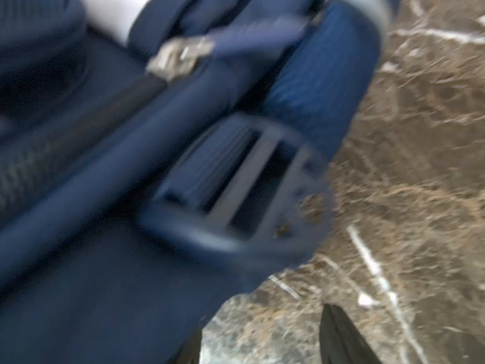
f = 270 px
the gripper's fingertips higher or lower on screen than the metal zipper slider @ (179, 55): lower
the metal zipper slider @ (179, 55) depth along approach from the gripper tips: 1.5 cm
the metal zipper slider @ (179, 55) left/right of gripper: left
